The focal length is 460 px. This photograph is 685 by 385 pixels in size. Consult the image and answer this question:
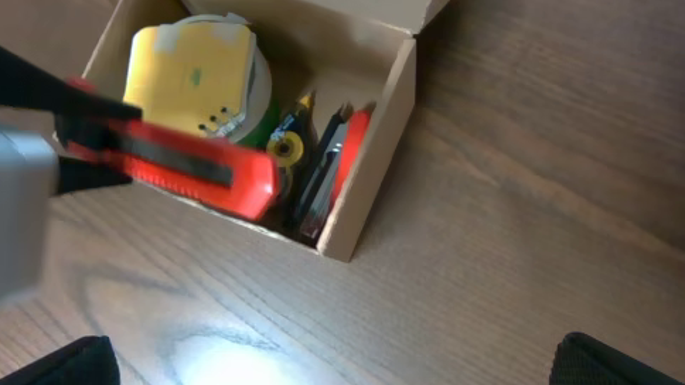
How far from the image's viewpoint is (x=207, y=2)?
0.325 meters

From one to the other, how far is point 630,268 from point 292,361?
24.2cm

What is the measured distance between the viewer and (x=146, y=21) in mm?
318

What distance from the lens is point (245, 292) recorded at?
13.66 inches

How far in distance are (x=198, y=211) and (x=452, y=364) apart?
8.76 inches

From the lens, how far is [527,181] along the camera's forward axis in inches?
13.06

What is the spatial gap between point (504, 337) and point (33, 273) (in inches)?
11.30

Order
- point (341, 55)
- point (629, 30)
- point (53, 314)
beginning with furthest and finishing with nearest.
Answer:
1. point (53, 314)
2. point (629, 30)
3. point (341, 55)

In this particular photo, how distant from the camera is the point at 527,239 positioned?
324 mm

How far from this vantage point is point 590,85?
0.338 m

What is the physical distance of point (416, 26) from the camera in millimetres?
262

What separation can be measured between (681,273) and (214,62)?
1.089 feet

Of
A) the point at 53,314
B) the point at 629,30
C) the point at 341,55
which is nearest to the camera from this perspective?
the point at 341,55

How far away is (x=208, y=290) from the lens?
351 millimetres

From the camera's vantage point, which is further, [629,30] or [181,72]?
[629,30]

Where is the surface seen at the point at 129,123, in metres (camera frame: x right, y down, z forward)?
(-0.092, -0.030, 0.197)

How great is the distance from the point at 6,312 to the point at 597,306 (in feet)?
1.510

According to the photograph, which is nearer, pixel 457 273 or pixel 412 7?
pixel 412 7

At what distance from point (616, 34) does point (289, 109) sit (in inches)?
9.84

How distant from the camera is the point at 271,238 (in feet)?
1.155

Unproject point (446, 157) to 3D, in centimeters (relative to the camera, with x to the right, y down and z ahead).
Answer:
(7.7, -2.6, 34.4)

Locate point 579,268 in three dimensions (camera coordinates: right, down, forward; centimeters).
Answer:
(16.2, 5.2, 31.5)

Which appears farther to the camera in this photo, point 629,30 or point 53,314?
point 53,314
